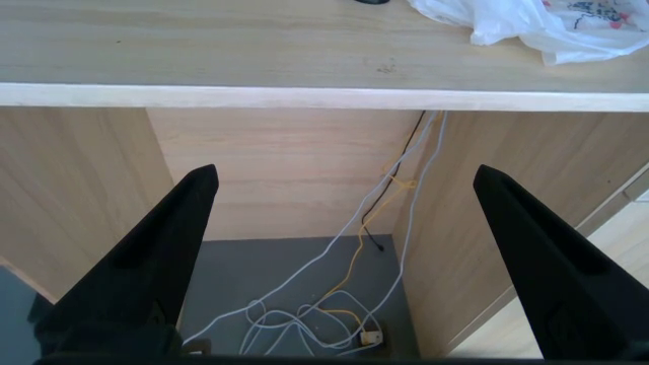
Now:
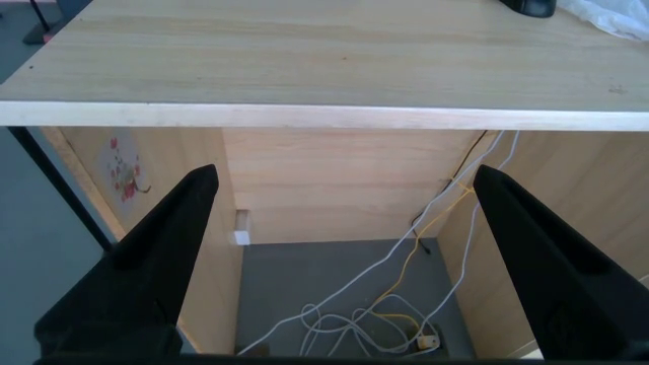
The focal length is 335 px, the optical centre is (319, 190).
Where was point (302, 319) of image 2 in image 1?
[246, 315]
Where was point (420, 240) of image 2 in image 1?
[371, 237]
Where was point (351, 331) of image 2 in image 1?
[294, 326]
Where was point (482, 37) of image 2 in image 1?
[290, 21]
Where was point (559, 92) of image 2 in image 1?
[329, 72]
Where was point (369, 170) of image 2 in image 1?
[308, 166]
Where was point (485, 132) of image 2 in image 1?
[417, 126]
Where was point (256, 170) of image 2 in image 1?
[192, 165]
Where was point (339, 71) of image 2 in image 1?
[109, 54]
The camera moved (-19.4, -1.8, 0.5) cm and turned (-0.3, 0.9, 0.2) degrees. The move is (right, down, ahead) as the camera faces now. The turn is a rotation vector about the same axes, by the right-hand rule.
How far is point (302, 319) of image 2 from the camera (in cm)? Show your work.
In image 1: (246, 315)
Lens distortion: small
Corrected for the turn = (246, 315) rotated by (0.3, -0.9, -0.2) degrees = (241, 314)
Parallax in x = 241 - 302 = -61 px
Pixels from centre = 241 - 319 = -78 px
Depth = (focal length · move right - pixels from centre · move ahead) / parallax = (335 · (-19.4) - (-78) · 0.5) / (-61) = (-6499 - (-39)) / (-61) = -6460 / (-61) = 105.9 cm
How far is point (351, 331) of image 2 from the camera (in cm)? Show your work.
In image 1: (294, 326)
Lens distortion: small
Corrected for the turn = (294, 326) rotated by (0.3, -0.9, -0.2) degrees = (289, 324)
Parallax in x = 289 - 351 = -62 px
Pixels from centre = 289 - 319 = -30 px
Depth = (focal length · move right - pixels from centre · move ahead) / parallax = (335 · (-19.4) - (-30) · 0.5) / (-62) = (-6499 - (-15)) / (-62) = -6484 / (-62) = 104.6 cm
